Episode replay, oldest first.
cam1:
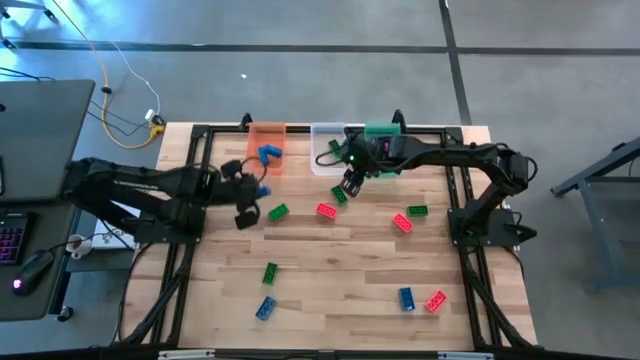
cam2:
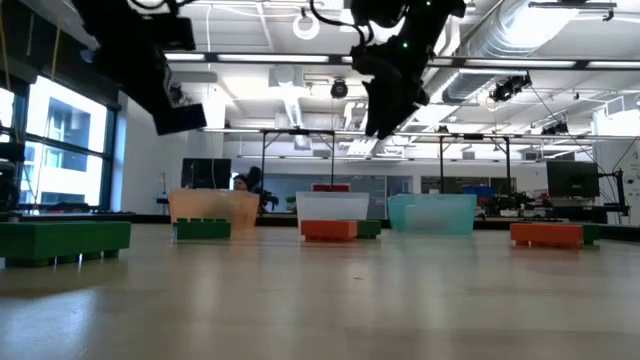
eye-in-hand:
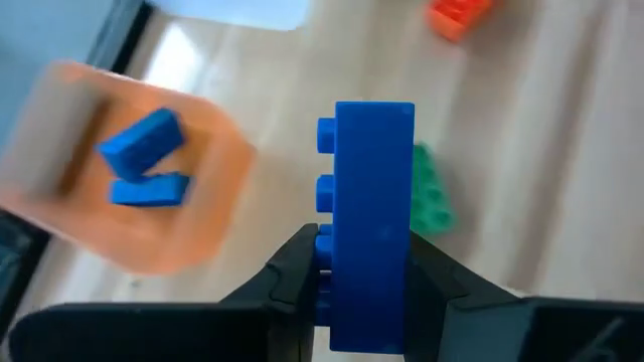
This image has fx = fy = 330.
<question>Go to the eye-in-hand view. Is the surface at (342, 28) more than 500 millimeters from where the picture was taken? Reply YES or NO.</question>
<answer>NO</answer>
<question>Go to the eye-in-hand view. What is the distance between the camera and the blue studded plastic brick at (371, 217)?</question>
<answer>83 millimeters</answer>
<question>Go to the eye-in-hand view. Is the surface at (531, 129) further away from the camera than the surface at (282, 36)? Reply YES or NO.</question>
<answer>NO</answer>
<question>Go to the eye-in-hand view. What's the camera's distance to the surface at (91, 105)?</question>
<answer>311 millimeters</answer>
